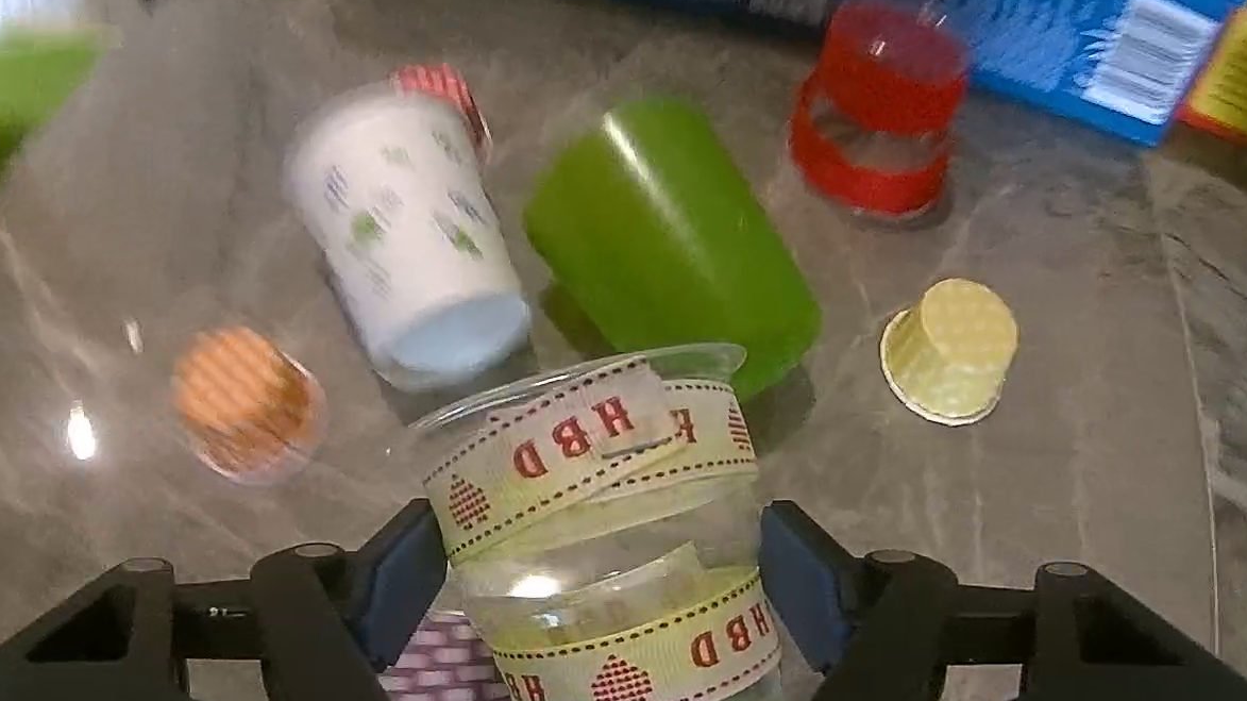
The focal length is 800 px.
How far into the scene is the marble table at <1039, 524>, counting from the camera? approx. 239 mm
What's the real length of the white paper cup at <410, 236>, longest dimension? approx. 104 mm
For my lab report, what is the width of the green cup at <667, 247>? approx. 68 mm
